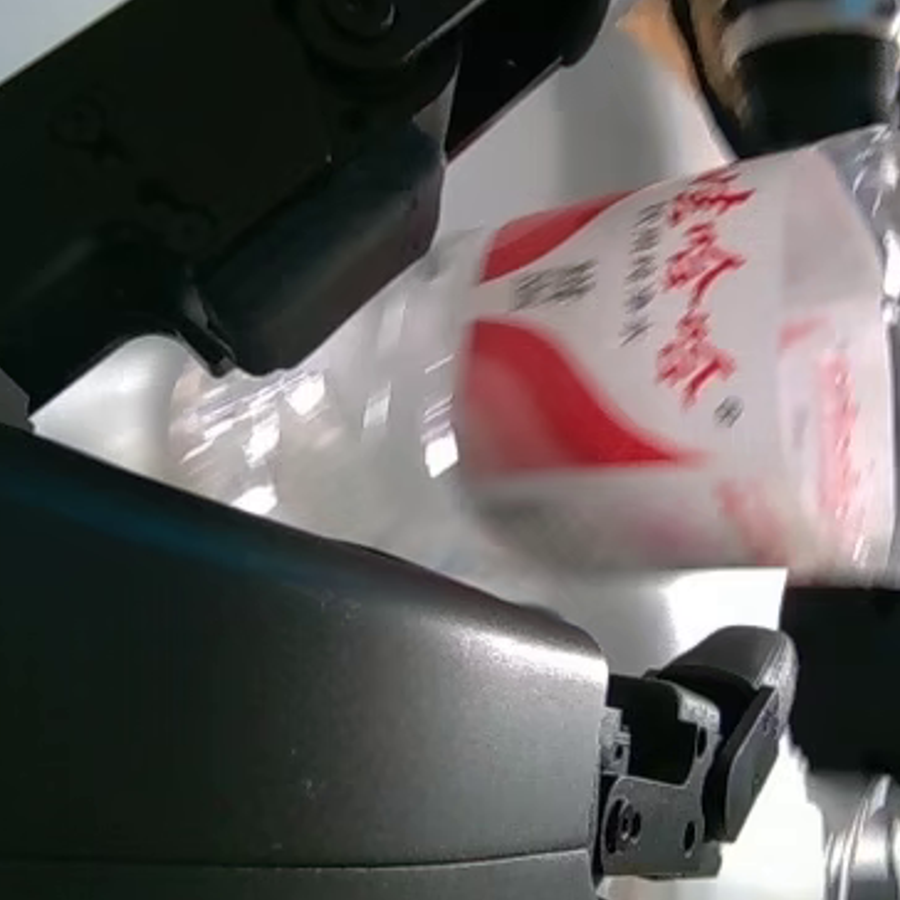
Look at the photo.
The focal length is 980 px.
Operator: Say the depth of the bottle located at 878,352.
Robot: approx. 15 centimetres
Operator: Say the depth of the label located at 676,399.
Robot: approx. 16 centimetres
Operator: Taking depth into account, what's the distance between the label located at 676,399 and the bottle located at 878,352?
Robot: approx. 3 centimetres
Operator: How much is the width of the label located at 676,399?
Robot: approx. 8 centimetres
